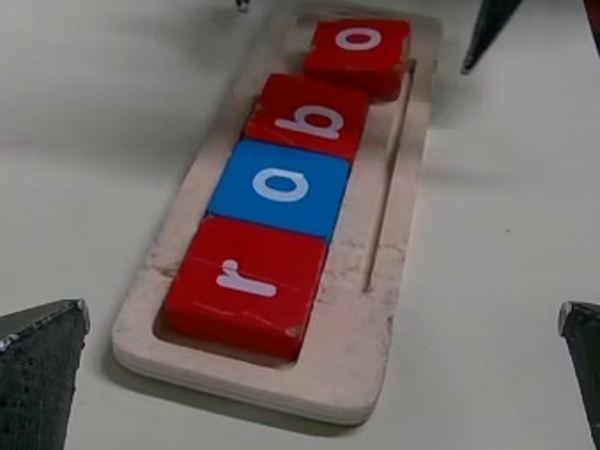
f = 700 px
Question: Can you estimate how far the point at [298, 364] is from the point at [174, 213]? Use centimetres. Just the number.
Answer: 6.0

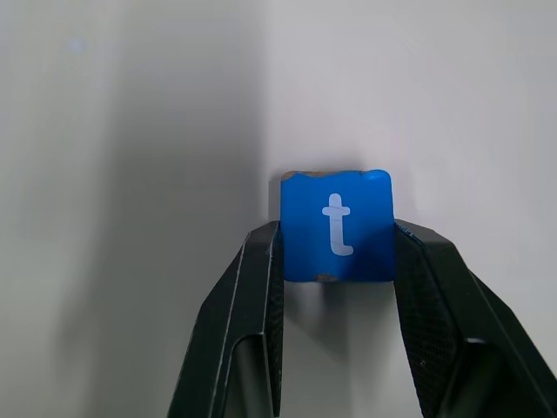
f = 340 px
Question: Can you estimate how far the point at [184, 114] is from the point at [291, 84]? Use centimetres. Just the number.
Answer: 4.1

